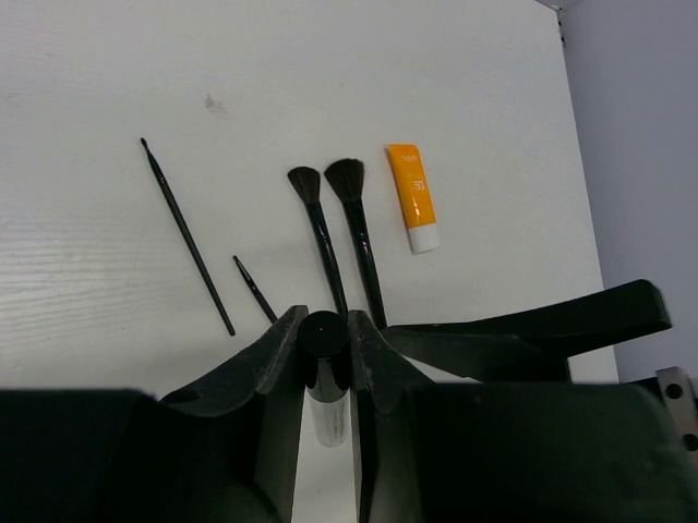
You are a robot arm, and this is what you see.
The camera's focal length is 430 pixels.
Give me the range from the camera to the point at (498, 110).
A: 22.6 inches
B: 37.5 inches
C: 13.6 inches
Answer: A
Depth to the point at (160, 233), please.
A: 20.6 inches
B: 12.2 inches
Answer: B
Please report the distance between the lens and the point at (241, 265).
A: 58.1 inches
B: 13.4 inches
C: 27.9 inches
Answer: B
